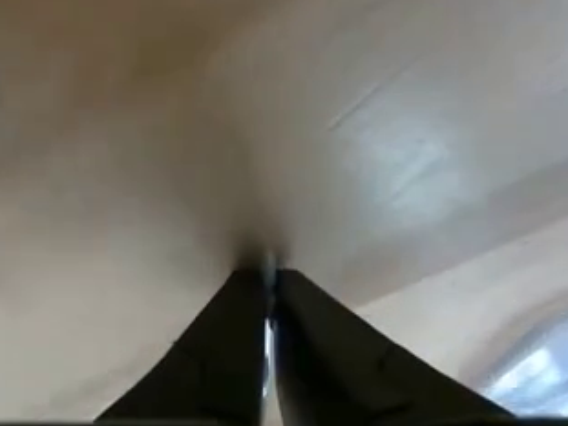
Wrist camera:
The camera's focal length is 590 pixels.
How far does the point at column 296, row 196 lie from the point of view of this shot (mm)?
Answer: About 98 mm.
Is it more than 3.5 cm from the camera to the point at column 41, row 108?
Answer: Yes.
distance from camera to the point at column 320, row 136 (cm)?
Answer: About 8.9 cm.
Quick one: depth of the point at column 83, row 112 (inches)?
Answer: About 2.9 in.
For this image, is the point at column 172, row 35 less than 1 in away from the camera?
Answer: No.
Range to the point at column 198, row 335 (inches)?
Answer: About 3.1 in.
